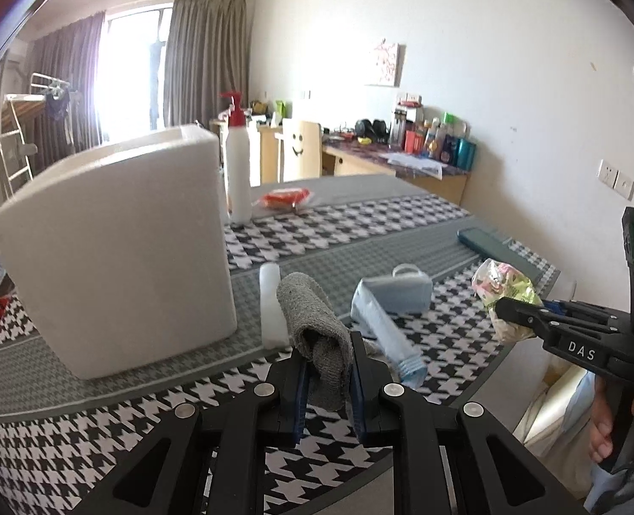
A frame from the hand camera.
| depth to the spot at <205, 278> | 0.17 metres |
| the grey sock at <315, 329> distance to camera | 0.09 metres |
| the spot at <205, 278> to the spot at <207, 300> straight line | 0.02 metres |
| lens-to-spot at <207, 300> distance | 0.18 metres |
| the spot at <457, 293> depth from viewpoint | 0.28 metres |
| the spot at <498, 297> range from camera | 0.18 metres |
